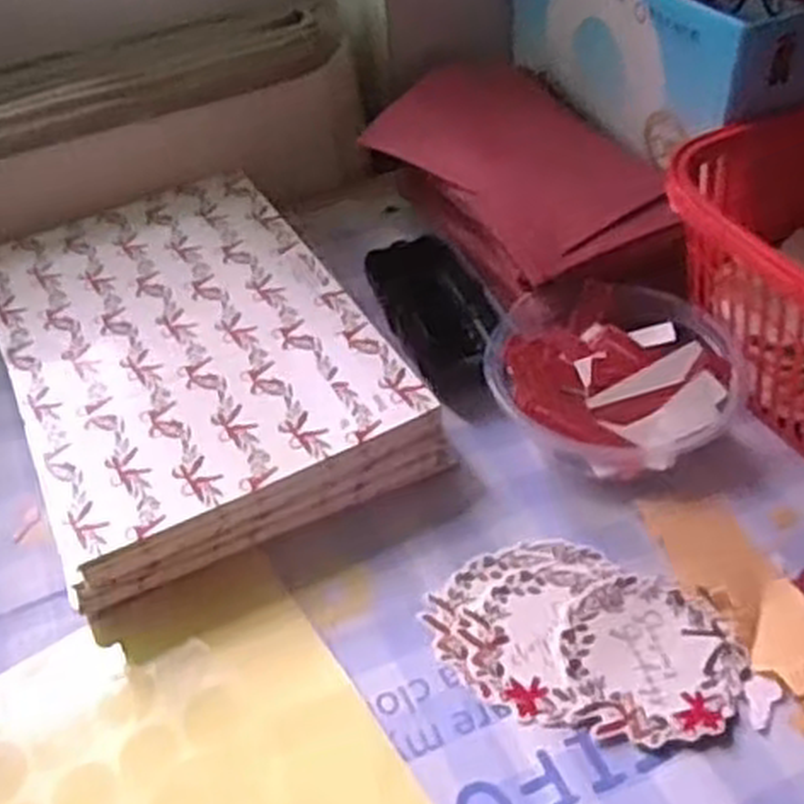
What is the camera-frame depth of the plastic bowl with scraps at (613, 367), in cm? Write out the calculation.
Edges: (485, 378), (744, 378)
Physical span across the view ~ 12.5 cm
Span in the image = 744 - 485 = 259 px
Focal length ~ 970 px
Distance from the camera = focal length * physical span / span in the image = 970 * 12.5 / 259 = 46.8 cm
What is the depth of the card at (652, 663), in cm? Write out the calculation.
Edges: (563, 666), (748, 666)
Physical span across the view ~ 7.3 cm
Span in the image = 748 - 563 = 185 px
Distance from the camera = focal length * physical span / span in the image = 970 * 7.3 / 185 = 38.3 cm
